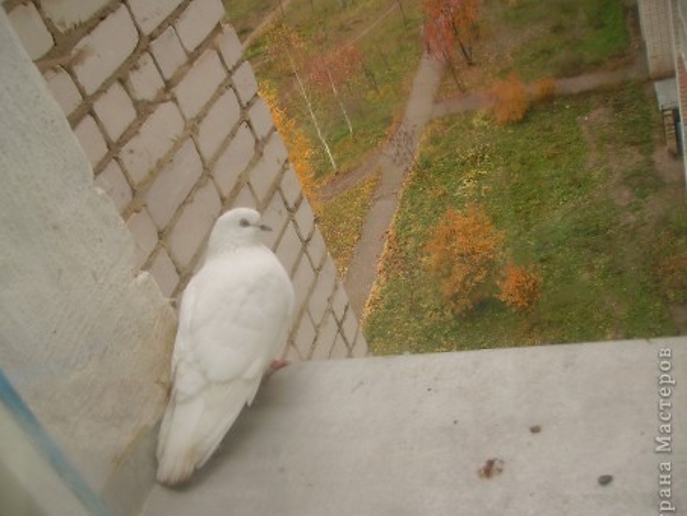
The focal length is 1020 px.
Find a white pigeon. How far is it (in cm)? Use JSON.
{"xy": [223, 342], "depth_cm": 101.0}
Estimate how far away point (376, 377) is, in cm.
101.9
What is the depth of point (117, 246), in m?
0.989
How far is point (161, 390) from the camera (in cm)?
103.1
